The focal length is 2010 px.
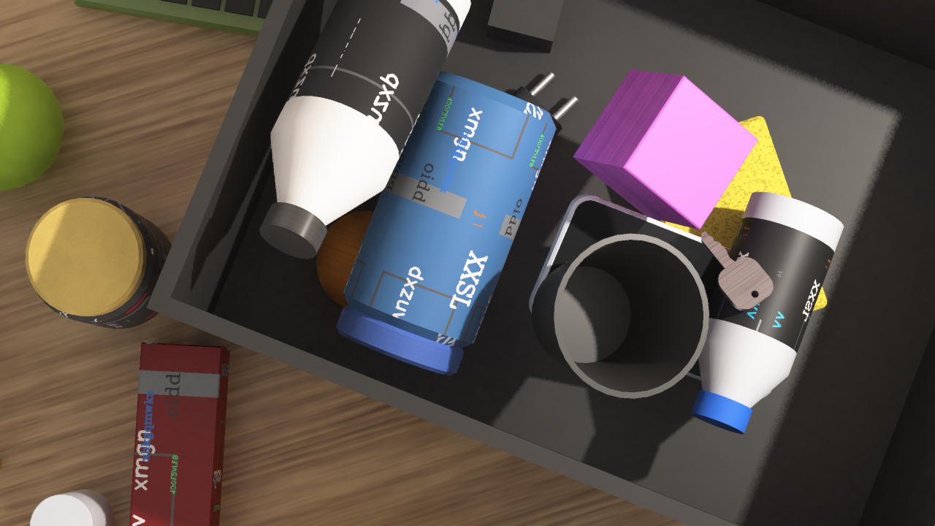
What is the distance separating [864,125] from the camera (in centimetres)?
114.6

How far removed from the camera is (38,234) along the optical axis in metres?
1.028

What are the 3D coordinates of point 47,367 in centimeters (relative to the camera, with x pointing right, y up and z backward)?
(-23.8, -5.9, -113.7)

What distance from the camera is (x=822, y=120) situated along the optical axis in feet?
3.762

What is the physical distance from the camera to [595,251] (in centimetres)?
100.7

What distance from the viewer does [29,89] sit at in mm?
1095

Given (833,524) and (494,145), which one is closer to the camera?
(494,145)

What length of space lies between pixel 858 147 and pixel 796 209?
0.112 m

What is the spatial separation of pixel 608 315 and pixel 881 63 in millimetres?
232

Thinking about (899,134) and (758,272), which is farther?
(899,134)

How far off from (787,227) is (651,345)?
0.096 meters

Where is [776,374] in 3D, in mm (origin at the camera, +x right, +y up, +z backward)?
(161, -58, -1050)

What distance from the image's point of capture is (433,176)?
101.4 centimetres

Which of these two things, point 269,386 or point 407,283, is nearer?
point 407,283

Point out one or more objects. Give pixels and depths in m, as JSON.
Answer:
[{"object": "bottle", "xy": [353, 112], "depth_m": 0.967}, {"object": "block", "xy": [665, 147], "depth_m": 1.005}]

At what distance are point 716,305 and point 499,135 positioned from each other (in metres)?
0.152

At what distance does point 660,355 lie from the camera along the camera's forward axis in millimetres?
1025

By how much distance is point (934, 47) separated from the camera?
110.1 cm
